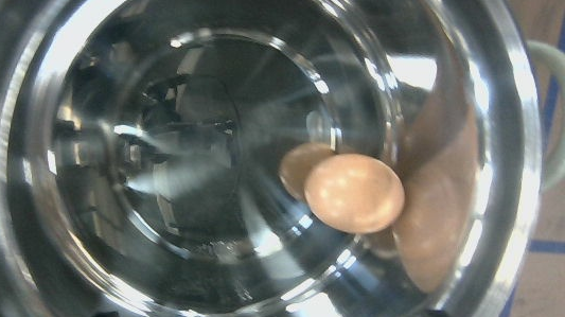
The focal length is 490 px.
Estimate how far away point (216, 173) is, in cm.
28.6
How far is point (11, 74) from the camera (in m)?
0.200
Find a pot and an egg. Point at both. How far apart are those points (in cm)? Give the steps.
Pot: at (158, 40), depth ≈ 26.0 cm
Egg: at (354, 192), depth ≈ 24.7 cm
Gap across the image ≈ 12.8 cm
Depth gap = 26.0 - 24.7 = 1.3 cm
Total distance = √(gap across the image² + depth gap²) = √(12.8² + 1.3²) = 12.9 cm
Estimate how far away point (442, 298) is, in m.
0.212
